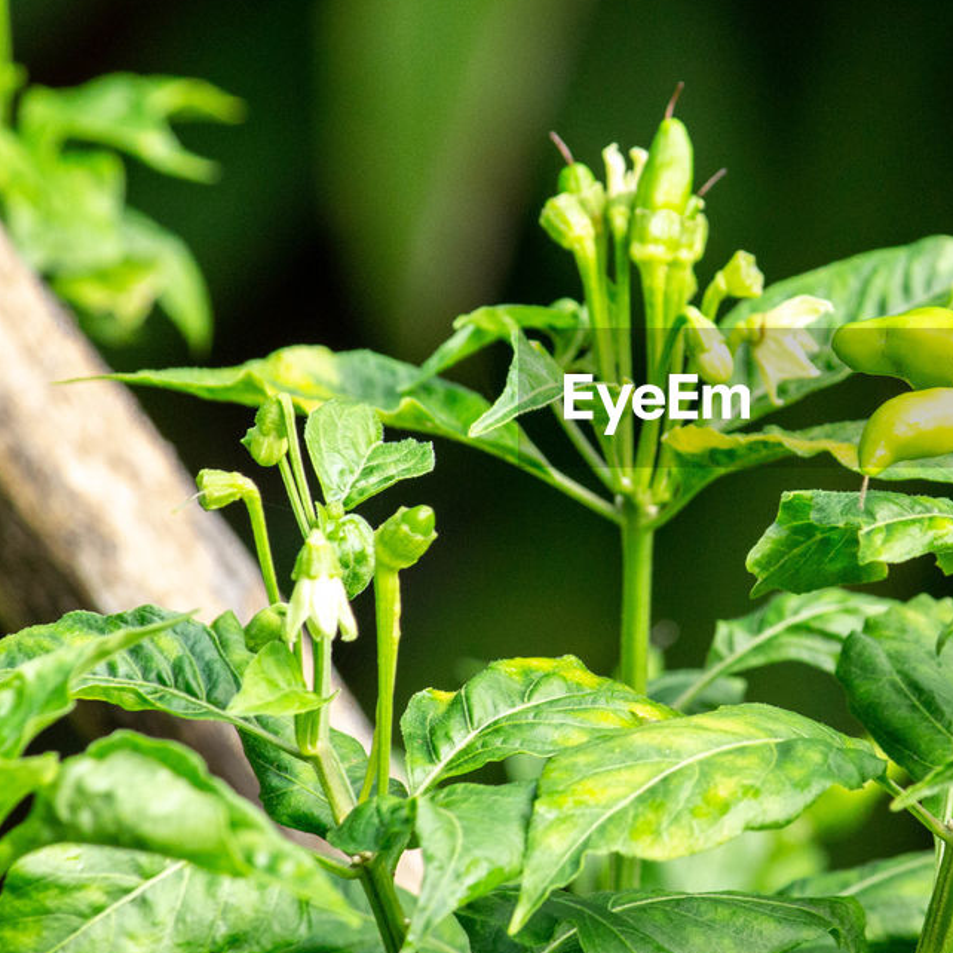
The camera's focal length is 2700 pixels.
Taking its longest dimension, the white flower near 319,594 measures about 0.012 m.
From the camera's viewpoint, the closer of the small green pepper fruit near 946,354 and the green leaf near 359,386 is the small green pepper fruit.
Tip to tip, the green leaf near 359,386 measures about 0.059 m.
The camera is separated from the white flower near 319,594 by 0.294 m.
